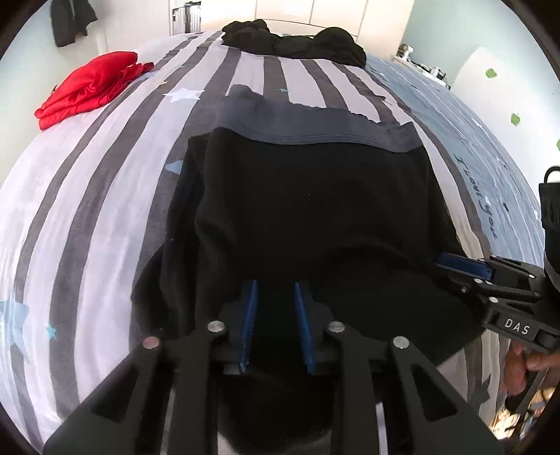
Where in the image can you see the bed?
(87, 195)

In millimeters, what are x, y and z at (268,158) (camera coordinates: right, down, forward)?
(-4, -56, 164)

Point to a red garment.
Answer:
(87,83)

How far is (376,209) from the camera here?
162 mm

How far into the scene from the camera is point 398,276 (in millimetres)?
142

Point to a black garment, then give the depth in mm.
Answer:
(308, 209), 154 mm

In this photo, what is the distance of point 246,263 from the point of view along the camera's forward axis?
136 millimetres

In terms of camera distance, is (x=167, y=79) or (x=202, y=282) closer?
(x=202, y=282)

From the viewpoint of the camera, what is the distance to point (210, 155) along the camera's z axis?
15.6 cm

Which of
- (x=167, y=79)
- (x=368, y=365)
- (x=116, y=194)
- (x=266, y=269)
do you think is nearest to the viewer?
(x=368, y=365)

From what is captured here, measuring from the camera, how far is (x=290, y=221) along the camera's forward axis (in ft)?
0.491

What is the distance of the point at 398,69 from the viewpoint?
0.681 meters

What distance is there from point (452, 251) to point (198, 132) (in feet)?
1.019

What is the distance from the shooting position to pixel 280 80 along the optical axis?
13.39 inches

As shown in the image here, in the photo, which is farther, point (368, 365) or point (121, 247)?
point (121, 247)

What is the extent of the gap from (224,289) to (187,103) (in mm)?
289

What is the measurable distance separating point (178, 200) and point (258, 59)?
0.488 metres

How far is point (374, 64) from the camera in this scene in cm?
60.2

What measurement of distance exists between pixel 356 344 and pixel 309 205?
0.355 ft

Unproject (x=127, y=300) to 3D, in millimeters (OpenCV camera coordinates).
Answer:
(-112, 54, 131)

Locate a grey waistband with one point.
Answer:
[315, 127]
